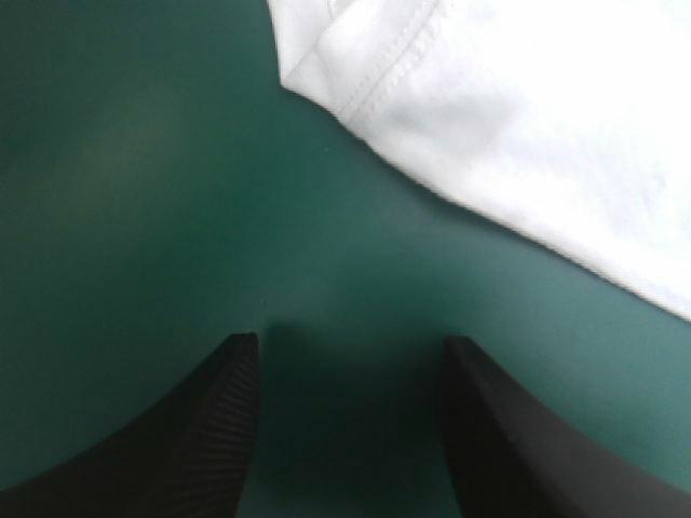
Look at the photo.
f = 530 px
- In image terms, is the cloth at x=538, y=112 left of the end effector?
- No
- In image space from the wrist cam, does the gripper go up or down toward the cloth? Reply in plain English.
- Shift up, then it points at the cloth.
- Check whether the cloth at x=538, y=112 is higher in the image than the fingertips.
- Yes.
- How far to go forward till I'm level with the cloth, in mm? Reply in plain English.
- About 9 mm along the axis.
